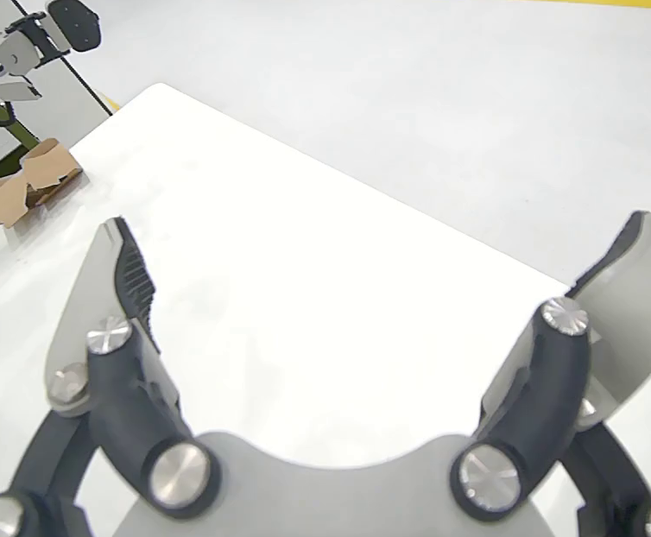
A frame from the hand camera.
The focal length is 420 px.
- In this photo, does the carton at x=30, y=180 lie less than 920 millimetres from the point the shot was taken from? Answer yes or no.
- yes
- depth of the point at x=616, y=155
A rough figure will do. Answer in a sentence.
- The depth is 985 millimetres.
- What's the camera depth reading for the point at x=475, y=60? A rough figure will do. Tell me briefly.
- Looks like 1391 millimetres.
